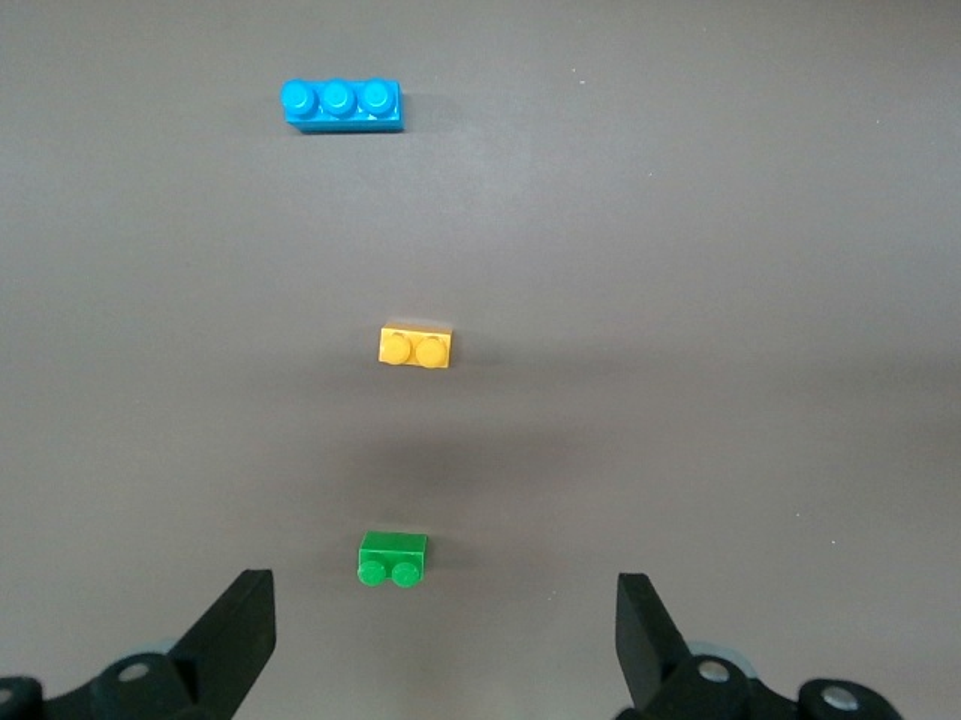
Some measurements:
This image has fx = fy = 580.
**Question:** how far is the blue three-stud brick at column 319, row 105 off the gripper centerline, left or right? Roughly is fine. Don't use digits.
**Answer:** Left: one hundred twenty-six millimetres.

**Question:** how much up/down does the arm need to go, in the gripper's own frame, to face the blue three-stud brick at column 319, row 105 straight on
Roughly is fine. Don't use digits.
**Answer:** Up: two hundred forty-eight millimetres.

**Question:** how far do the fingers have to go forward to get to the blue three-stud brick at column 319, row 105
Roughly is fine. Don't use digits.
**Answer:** Three hundred thirty-three millimetres.

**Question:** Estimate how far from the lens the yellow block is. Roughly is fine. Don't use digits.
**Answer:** Five hundred eighteen millimetres.

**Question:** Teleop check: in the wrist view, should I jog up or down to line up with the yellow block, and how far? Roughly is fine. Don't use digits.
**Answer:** Up: forty-nine millimetres.

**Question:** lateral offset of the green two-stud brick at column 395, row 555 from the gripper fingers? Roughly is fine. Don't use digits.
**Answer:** Left: seventy-seven millimetres.

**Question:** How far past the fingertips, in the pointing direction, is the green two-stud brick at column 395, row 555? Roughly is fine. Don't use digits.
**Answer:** Three hundred eighty-six millimetres.

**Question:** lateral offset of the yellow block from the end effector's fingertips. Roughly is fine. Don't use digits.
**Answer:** Left: fifty millimetres.

